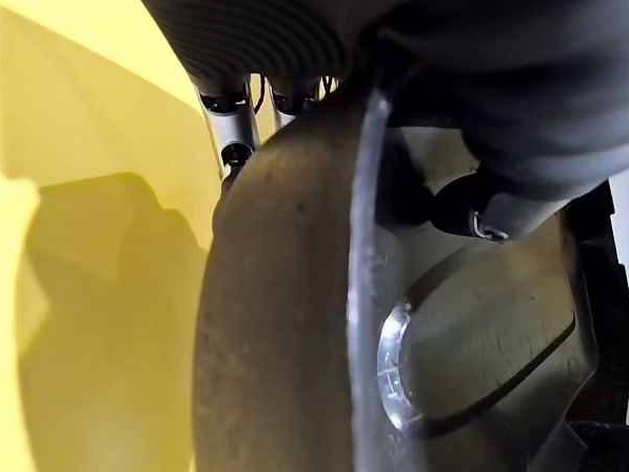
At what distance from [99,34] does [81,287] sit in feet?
0.304

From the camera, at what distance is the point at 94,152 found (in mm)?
120

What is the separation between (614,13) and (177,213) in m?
0.148

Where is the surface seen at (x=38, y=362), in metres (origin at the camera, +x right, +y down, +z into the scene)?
(-0.082, 0.038, 0.097)

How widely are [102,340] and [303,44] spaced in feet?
0.374

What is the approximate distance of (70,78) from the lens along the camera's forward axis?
4.54 inches

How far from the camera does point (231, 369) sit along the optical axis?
0.176 feet

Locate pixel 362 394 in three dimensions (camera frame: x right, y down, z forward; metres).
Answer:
(0.006, 0.020, 0.040)

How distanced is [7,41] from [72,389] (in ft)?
0.351

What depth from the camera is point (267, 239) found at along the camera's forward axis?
0.055m

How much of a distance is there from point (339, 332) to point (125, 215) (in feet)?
0.382

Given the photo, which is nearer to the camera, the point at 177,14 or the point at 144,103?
the point at 177,14

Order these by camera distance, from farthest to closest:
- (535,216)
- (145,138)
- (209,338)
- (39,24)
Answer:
(145,138) > (39,24) > (535,216) > (209,338)

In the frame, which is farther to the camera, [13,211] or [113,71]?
[113,71]

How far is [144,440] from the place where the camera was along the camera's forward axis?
4.84 inches

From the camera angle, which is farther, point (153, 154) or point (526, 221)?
point (153, 154)

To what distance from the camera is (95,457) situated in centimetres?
10.7

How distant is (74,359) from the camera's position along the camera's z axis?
10.6cm

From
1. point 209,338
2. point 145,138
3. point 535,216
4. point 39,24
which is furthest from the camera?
point 145,138

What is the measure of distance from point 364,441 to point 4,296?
0.107 meters

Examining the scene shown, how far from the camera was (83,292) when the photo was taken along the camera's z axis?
0.366 feet

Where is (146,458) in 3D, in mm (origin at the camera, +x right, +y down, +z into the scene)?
(-64, 85, 122)

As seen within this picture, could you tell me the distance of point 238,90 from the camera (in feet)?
0.326
